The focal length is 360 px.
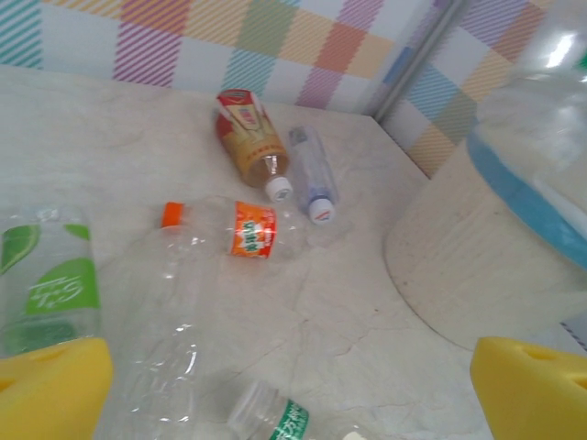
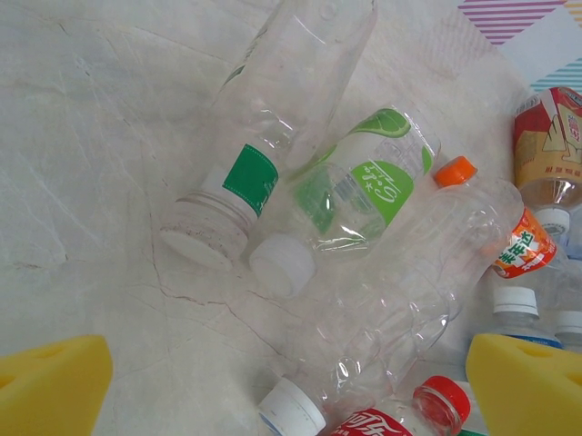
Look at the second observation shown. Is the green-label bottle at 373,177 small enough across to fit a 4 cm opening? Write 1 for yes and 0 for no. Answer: 0
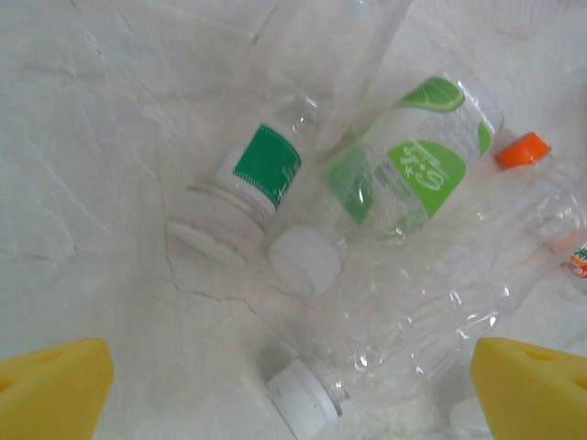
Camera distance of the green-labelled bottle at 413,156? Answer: Approx. 17 cm.
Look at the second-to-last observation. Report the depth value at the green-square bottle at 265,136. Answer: Approx. 18 cm.
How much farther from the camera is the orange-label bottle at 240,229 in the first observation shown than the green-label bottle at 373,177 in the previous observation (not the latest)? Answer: 15 cm.
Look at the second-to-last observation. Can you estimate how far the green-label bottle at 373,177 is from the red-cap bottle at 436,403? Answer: Approx. 15 cm.
